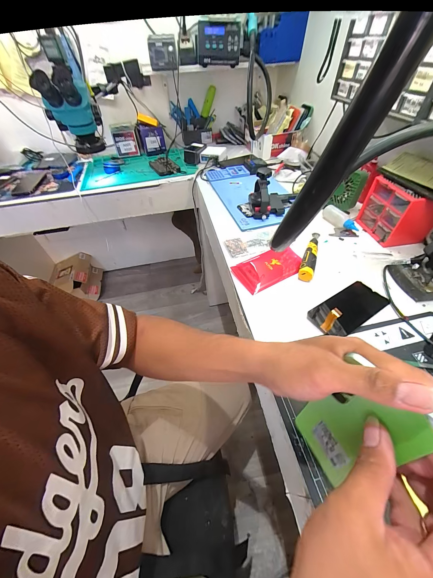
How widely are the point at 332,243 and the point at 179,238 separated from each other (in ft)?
3.612

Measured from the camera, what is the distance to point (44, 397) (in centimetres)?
19.6

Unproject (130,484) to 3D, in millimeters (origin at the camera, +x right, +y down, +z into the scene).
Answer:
(-117, 267, 307)

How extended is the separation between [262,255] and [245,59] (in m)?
0.681

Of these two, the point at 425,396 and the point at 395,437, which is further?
the point at 395,437

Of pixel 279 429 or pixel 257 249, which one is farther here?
pixel 257 249

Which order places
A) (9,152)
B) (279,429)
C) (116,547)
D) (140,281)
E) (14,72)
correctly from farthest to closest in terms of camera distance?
(140,281) > (9,152) > (14,72) > (279,429) > (116,547)

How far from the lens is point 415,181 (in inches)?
18.46

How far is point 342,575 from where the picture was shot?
0.398ft

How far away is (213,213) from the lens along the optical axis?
876 mm

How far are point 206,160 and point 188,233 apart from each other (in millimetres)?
559

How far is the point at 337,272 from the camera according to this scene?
0.492 meters

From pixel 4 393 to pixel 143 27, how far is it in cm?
81.0

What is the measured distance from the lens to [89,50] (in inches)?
26.12

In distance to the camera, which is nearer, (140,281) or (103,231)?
(103,231)

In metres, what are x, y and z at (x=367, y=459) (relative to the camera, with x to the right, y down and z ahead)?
(0.106, 0.120, 0.158)

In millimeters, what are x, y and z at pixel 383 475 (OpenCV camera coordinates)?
(112, 124, 150)

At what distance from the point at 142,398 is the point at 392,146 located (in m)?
0.618

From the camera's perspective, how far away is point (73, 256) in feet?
4.561

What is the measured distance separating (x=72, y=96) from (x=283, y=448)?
880 mm

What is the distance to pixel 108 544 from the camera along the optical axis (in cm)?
23.2

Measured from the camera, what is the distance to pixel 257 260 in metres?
0.524

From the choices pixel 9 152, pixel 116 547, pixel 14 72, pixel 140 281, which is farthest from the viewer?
pixel 140 281
